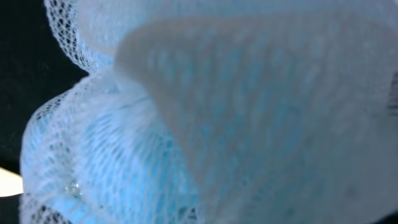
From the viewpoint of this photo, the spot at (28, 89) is 12 centimeters away.
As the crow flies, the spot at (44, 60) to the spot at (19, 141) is 7 centimeters.
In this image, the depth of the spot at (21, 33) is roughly 11 centimeters.
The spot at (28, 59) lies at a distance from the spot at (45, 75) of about 1 centimeter.
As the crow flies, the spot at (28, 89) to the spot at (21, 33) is 3 centimeters.
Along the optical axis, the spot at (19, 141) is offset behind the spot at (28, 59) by 3 centimeters.
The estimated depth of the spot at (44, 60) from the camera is 12 centimeters.
